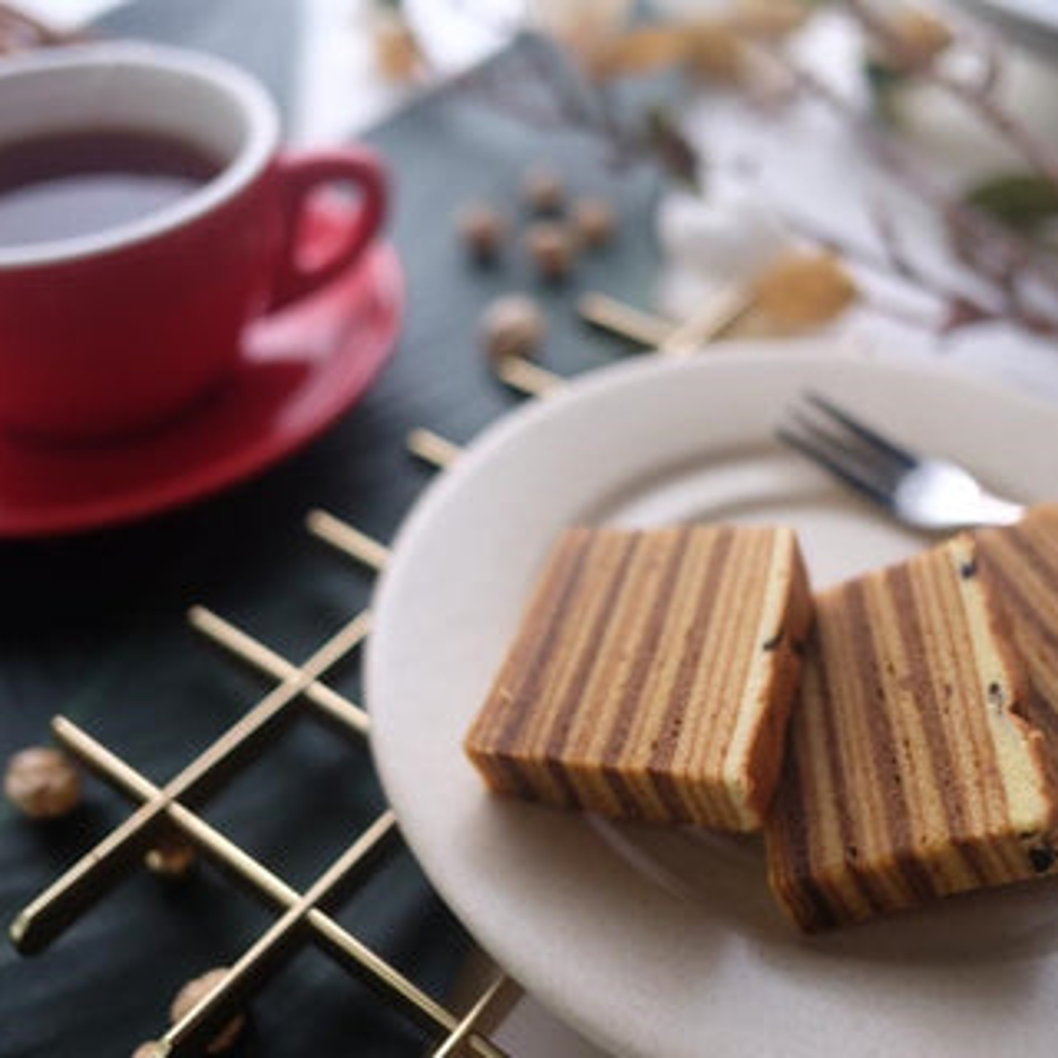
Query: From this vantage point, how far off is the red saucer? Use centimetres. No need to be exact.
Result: 44 cm
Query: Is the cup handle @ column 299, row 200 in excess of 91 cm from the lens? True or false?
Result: False
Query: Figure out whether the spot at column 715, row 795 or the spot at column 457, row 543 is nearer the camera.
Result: The spot at column 715, row 795
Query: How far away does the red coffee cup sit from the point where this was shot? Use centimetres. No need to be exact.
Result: 41 cm
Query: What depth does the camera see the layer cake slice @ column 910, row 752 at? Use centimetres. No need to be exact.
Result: 35 cm
